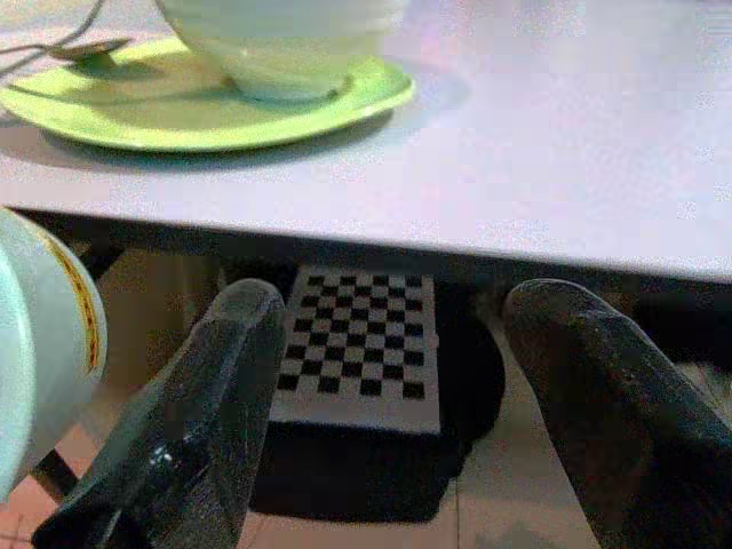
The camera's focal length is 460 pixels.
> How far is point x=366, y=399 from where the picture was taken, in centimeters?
68.9 cm from the camera.
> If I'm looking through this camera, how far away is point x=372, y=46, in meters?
Looks like 0.277 m.
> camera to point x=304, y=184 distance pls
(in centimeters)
24.3 cm.
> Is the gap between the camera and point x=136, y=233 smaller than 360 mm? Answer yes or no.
Yes
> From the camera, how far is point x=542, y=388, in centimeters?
8.9 cm, roughly.
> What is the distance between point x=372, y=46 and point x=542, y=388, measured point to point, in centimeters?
About 24.8 cm, straight-line.
